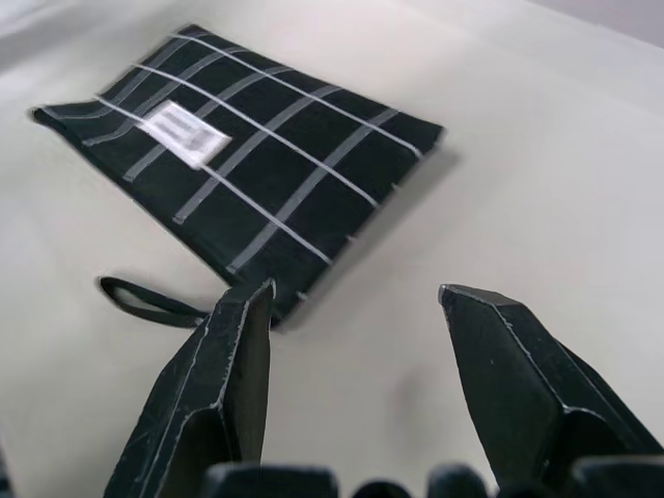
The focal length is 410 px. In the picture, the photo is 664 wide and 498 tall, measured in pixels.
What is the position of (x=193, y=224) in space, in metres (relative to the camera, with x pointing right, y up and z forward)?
(-0.072, 0.013, 0.220)

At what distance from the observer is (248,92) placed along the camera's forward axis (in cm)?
26.9

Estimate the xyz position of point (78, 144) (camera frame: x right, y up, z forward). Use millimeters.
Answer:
(-167, 69, 272)

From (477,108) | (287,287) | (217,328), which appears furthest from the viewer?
(477,108)

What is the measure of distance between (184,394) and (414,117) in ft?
0.723

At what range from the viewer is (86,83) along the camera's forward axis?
316mm

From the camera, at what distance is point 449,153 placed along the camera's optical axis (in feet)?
0.782

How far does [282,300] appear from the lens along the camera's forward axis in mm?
190

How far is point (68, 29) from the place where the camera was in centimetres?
36.7

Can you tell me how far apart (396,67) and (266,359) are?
256mm

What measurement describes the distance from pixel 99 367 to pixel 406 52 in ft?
0.904

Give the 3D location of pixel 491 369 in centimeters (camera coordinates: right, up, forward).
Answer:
(3.0, -2.3, 7.7)

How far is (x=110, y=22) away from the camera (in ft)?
1.186

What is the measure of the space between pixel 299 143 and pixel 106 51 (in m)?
0.219

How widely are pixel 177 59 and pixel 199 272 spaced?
0.179 metres

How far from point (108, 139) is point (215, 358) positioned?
0.253m

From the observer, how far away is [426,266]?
202 millimetres

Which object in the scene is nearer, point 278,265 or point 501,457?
point 501,457

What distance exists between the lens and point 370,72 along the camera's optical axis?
0.932ft

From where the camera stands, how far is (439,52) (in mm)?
290

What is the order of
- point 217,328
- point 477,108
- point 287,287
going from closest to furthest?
point 217,328 → point 287,287 → point 477,108

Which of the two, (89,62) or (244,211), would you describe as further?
(89,62)
